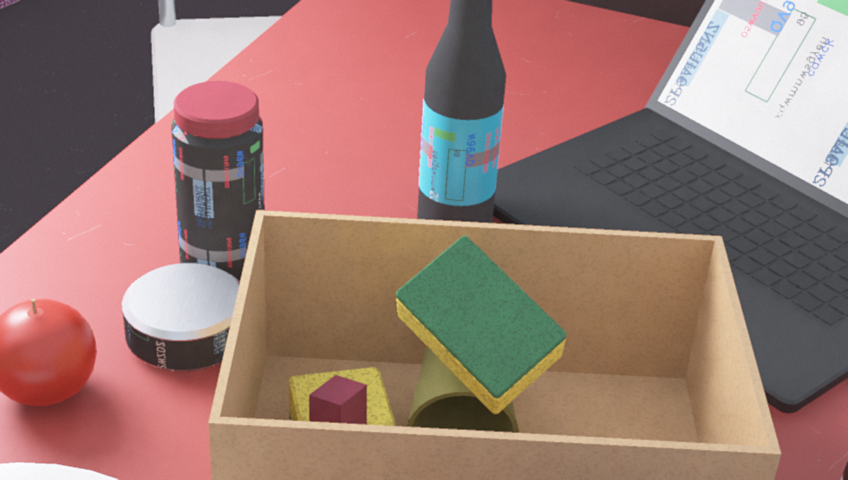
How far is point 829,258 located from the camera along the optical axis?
41.19 inches

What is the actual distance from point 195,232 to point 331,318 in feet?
0.411

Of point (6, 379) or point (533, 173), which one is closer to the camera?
point (6, 379)

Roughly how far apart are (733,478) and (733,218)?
40.4cm

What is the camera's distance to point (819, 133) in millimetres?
1125

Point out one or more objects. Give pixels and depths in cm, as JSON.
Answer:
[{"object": "jar", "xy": [217, 172], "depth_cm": 92.8}, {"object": "laptop", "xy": [732, 176], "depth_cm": 113.8}]

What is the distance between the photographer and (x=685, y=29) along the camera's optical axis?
1396 mm

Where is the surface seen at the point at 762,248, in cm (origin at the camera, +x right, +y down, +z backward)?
(26.4, 0.7, -105.4)

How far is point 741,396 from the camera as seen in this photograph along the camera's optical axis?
77.8 centimetres

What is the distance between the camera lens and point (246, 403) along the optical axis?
32.64 inches

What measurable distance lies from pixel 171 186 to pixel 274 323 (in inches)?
9.40

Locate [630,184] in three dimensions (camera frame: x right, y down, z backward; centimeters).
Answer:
(17.1, -4.6, -112.0)

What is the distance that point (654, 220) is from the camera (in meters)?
1.079

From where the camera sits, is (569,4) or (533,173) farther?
(569,4)

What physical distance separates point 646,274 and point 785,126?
1.074ft

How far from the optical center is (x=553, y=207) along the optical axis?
108.7 cm

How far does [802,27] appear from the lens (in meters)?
1.152
